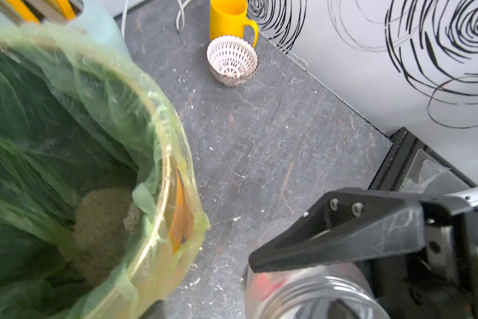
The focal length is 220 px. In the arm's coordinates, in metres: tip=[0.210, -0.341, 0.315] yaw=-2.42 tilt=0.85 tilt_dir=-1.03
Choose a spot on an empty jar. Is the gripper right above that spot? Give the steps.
Empty jar: pixel (301, 310)
Where the gripper would land: (212, 282)
Offset right in the picture ≈ 0.024 m
Offset up in the picture ≈ -0.001 m
Picture right, in the arm's axes = (cos(yaw), sin(yaw)) = (cos(-2.42), sin(-2.42)) = (-0.751, -0.661)
Picture up, in the arm's axes = (-sin(yaw), cos(yaw)) = (0.661, -0.751)
Move = offset right × picture right + offset up × picture up = 0.024 × (-0.751, -0.661) + (-0.001) × (0.661, -0.751) = (-0.019, -0.015) m
Goal = tip + move = (0.210, -0.341) + (-0.019, -0.015) = (0.191, -0.356) m
Distance to move = √((-0.019)² + (-0.015)²) = 0.024 m
Lined up (within 0.02 m)? 0.024 ≥ 0.02, so no
